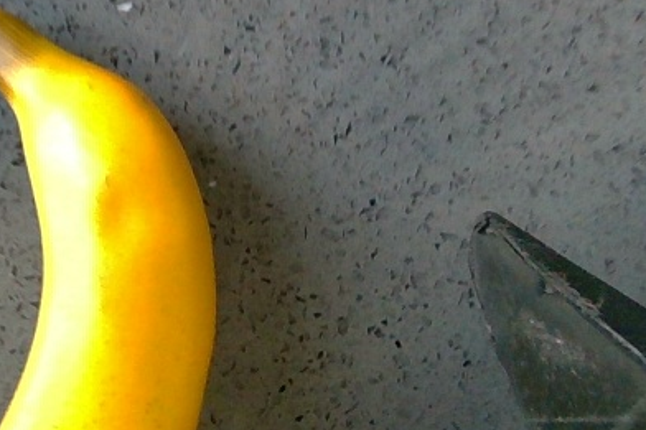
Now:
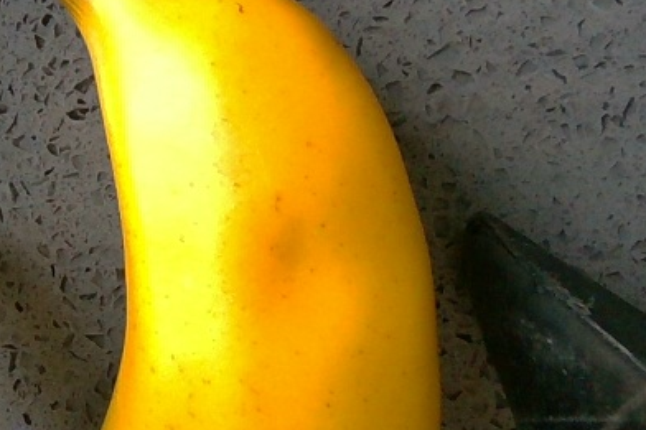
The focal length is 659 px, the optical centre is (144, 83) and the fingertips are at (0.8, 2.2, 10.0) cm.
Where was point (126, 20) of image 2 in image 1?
[32, 97]
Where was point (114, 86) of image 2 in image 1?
[28, 134]
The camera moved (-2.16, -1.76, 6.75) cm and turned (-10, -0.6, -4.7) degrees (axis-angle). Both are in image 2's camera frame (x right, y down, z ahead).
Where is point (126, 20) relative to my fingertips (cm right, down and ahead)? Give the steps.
Match in image 1: (32, 97)
Lens distortion: small
With the camera's turn undone = (32, 97) rotated by (10, 0.6, 4.7) degrees = (42, -28)
Disparity in x = 42 - 126 = -84 px
Pixels from centre = 42 - 144 = -102 px
Depth = (focal length × move right - pixels from centre × move ahead) / disparity = (659 × (-2.16) - (-102) × 6.75) / (-84) = (-1423.44 - (-688.5)) / (-84) = -734.94 / (-84) = 8.7 cm
Right of the camera = (x - centre x) × depth / focal length = (126 - 144) × 8.7 / 659 = -0.2 cm
Down from the camera = (y - centre y) × depth / focal length = (20 - 83) × 8.7 / 659 = -0.8 cm
From the fingertips = (right, down, depth) - fingertips = (-0.2, -0.8, 8.7) - (0.8, 2.2, 10.0) = (-1.0, -3.0, -1.3) cm
Between the fingers? no
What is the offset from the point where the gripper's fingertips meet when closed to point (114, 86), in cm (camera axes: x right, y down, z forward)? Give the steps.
Match in image 1: (28, 134)
Lens distortion: small
With the camera's turn undone = (28, 134) rotated by (10, 0.6, 4.7) degrees = (36, 9)
Disparity in x = 36 - 114 = -78 px
Pixels from centre = 36 - 144 = -108 px
Depth = (focal length × move right - pixels from centre × move ahead) / disparity = (659 × (-2.16) - (-108) × 6.75) / (-78) = (-1423.44 - (-729)) / (-78) = -694.44 / (-78) = 8.9 cm
Right of the camera = (x - centre x) × depth / focal length = (114 - 144) × 8.9 / 659 = -0.4 cm
Down from the camera = (y - centre y) × depth / focal length = (86 - 83) × 8.9 / 659 = 0.0 cm
From the fingertips = (right, down, depth) - fingertips = (-0.4, 0.0, 8.9) - (0.8, 2.2, 10.0) = (-1.2, -2.2, -1.1) cm
Between the fingers? no
